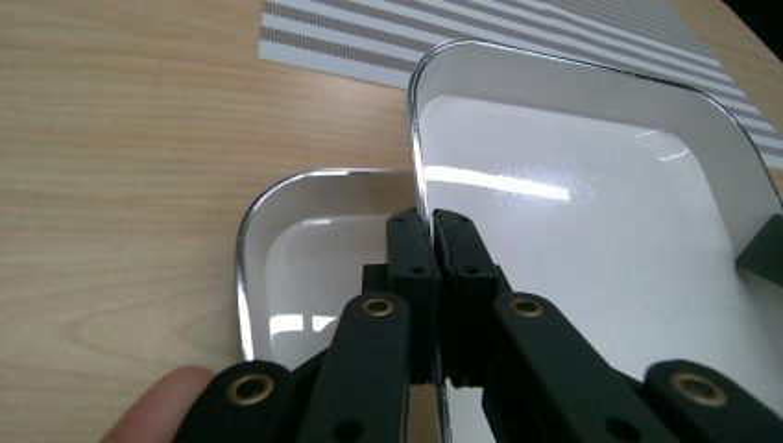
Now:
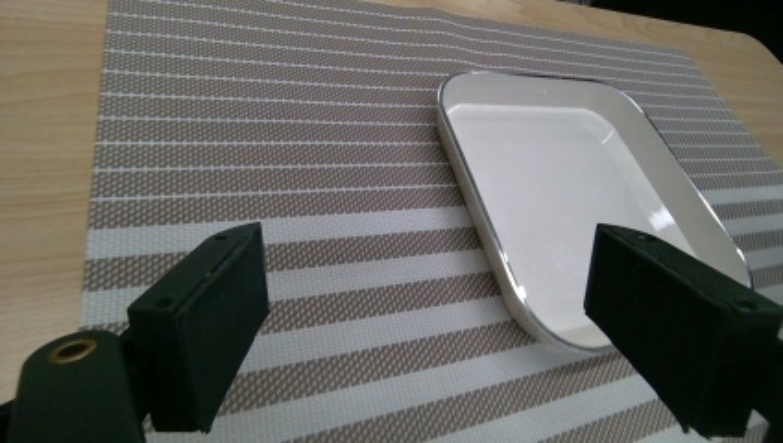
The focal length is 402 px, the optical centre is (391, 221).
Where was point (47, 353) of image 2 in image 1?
on the gripper
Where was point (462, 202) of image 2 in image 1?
out of view
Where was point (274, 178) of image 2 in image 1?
out of view
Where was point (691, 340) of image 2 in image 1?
on the gripper
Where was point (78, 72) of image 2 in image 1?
out of view
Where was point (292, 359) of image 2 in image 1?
out of view
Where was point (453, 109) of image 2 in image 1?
out of view
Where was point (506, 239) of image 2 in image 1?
out of view
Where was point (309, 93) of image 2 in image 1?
out of view
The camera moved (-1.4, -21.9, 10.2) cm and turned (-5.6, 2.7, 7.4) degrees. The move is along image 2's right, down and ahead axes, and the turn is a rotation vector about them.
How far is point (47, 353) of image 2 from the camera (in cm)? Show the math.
In image 1: it moves with the camera, so can't triangulate
Estimated depth ≈ 6.0 cm
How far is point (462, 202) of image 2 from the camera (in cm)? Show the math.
In image 1: out of view, so can't triangulate
Estimated depth ≈ 19.6 cm
